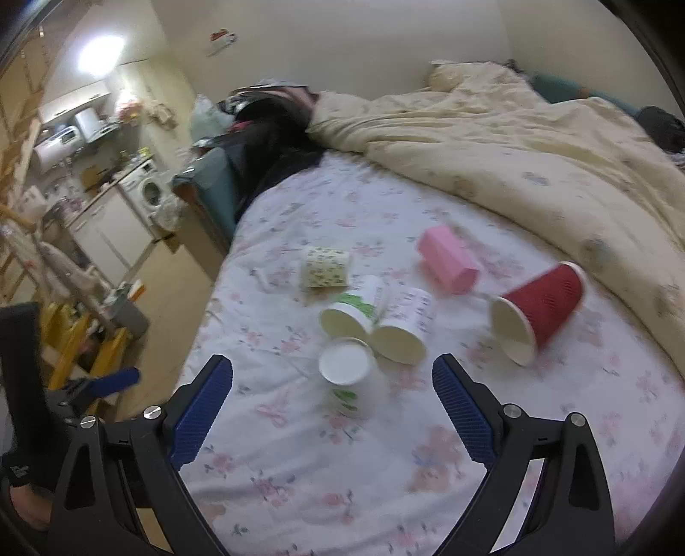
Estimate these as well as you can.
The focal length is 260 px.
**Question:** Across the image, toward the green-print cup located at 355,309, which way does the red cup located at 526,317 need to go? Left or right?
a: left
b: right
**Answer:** a: left

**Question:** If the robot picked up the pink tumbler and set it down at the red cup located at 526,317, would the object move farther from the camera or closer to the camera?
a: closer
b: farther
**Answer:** a: closer

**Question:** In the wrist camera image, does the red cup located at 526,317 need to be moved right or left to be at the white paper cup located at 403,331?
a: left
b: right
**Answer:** a: left

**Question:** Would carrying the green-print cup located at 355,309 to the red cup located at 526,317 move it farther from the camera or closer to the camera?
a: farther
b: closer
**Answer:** b: closer

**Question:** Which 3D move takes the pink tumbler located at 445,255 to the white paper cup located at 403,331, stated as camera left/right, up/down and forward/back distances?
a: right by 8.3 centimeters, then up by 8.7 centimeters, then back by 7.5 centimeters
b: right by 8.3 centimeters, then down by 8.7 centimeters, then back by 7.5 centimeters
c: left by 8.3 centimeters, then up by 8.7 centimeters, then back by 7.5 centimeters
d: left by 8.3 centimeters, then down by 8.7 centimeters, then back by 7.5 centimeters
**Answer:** d: left by 8.3 centimeters, then down by 8.7 centimeters, then back by 7.5 centimeters

